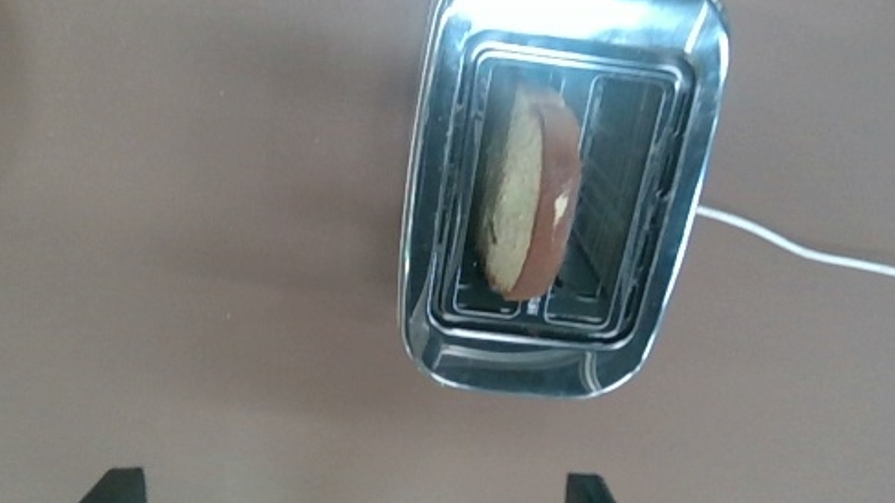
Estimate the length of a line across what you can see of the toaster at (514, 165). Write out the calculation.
Physical size ≈ 15.5 cm
Opposite edges: (411, 148), (697, 196)
Apparent size = sqrt((697 - 411)^2 + (196 - 148)^2) = 290 px
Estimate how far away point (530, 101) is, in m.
0.343
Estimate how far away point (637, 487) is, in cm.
66.4
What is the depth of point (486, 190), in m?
0.395
